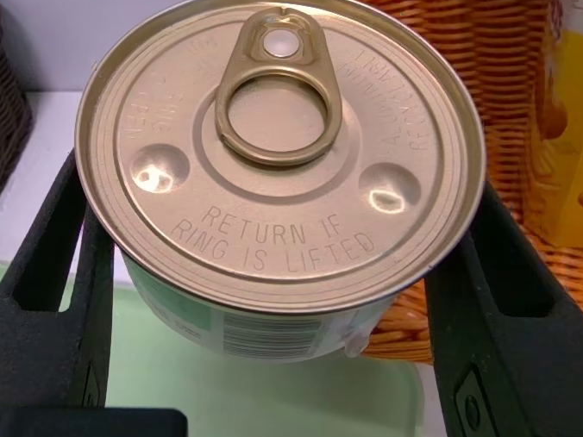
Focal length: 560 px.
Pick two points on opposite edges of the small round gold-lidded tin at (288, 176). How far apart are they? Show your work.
Actual size ≈ 6.9 cm
Opposite edges: (129, 33), (409, 284)
Size in pixels = √((409 - 129)² + (284 - 33)²) = 376 px
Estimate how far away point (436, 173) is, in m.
0.096
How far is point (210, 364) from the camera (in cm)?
29.5
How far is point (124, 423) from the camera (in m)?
0.065
